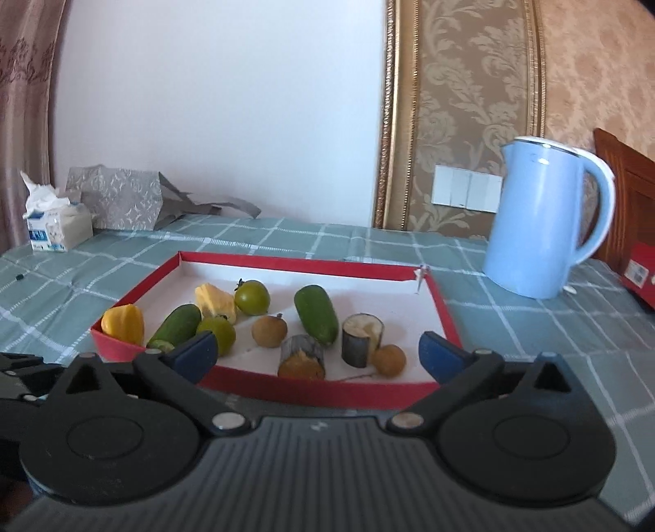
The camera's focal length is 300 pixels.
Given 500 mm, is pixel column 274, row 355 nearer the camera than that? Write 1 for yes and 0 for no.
1
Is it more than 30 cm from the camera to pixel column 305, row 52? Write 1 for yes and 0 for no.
1
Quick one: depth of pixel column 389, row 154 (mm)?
Approximately 626 mm.
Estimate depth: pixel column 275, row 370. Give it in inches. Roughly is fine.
Estimated at 9 in.
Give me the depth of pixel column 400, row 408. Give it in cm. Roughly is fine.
I'd estimate 19 cm.
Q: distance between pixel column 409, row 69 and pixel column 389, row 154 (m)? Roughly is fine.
0.20 m or so.
